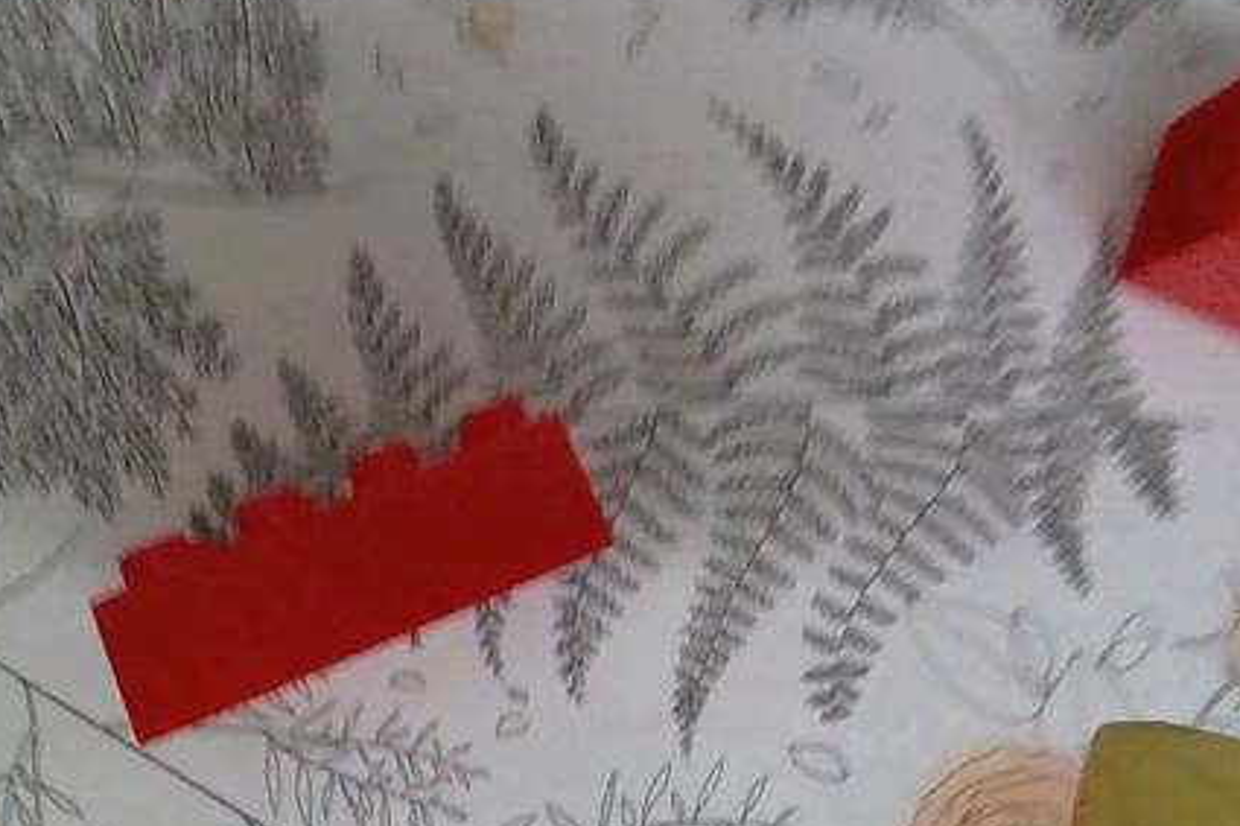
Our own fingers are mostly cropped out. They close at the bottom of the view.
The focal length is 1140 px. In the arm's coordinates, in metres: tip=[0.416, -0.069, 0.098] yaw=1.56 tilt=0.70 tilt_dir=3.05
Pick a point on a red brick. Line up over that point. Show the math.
Red brick: pixel (348, 567)
Spot straight below the gripper: (490, 734)
Gap right in the image ≈ -0.019 m
Gap up in the image ≈ 0.023 m
Image right, in the arm's axes = (cos(yaw), sin(yaw)) = (cos(1.56), sin(1.56)) = (0.011, 1.000)
Image up, in the arm's axes = (-sin(yaw), cos(yaw)) = (-1.000, 0.011)
Move = gap right × image right + gap up × image up = -0.019 × (0.011, 1.000) + 0.023 × (-1.000, 0.011) = (-0.023, -0.019) m
Goal = tip + move = (0.416, -0.069) + (-0.023, -0.019) = (0.393, -0.088) m
Distance to move = √((-0.023)² + (-0.019)²) = 0.030 m
Lined up already (within 0.02 m)? 0.030 ≥ 0.02, so no
